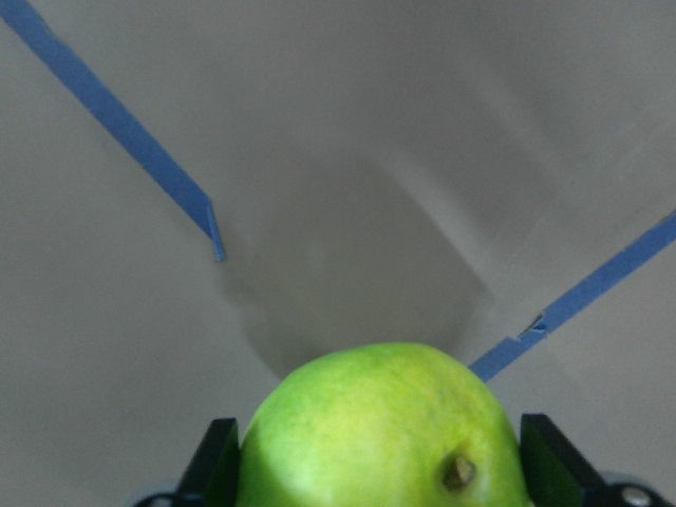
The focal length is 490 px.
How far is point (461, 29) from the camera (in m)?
0.159
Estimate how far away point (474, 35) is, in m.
0.159
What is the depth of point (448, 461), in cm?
12.5
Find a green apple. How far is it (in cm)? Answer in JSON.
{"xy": [383, 425], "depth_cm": 12.3}
